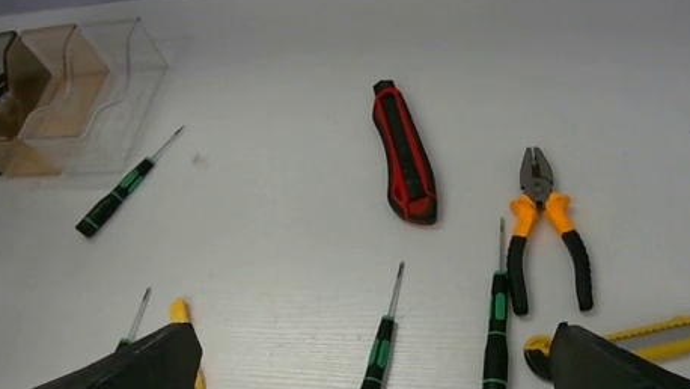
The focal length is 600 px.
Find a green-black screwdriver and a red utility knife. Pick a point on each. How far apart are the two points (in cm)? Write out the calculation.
Green-black screwdriver: at (375, 385), depth ≈ 40.8 cm
Red utility knife: at (407, 154), depth ≈ 48.7 cm
Gap across the image ≈ 17.3 cm
Depth gap = 48.7 - 40.8 = 7.9 cm
Total distance = √(gap across the image² + depth gap²) = √(17.3² + 7.9²) = 19.0 cm
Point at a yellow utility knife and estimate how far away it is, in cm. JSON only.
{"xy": [656, 336], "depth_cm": 38.0}
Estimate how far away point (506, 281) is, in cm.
42.5
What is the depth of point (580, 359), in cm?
12.6
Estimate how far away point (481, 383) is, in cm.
40.0
